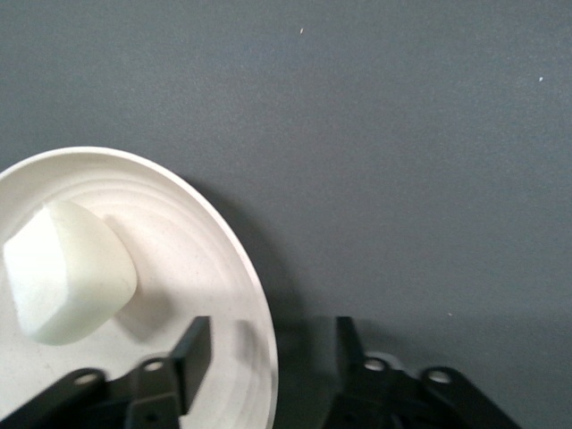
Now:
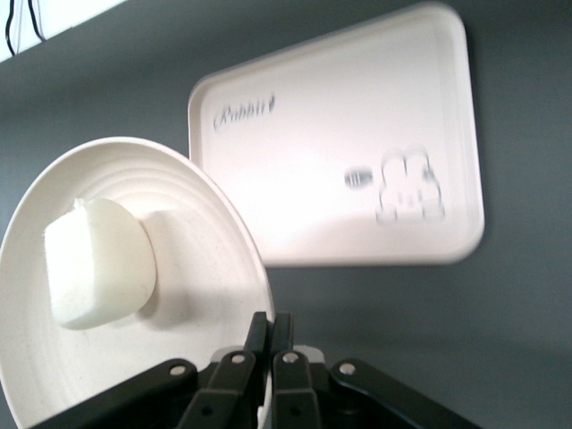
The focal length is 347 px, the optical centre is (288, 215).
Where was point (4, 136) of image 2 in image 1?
out of view
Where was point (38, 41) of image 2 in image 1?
out of view
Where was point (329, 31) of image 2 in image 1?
out of view
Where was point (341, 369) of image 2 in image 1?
on the gripper
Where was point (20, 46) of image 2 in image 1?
out of view
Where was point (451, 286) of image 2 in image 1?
out of view
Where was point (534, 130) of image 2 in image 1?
out of view
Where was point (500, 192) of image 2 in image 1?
out of view
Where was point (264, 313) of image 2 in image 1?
on the gripper
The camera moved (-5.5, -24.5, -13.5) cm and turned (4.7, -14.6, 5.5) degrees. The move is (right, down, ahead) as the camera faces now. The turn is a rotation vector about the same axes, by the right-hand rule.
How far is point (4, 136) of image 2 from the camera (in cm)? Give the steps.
In image 1: out of view, so can't triangulate
Depth ≈ 61.9 cm
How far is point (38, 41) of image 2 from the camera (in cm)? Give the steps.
In image 1: out of view, so can't triangulate
Depth ≈ 58.7 cm
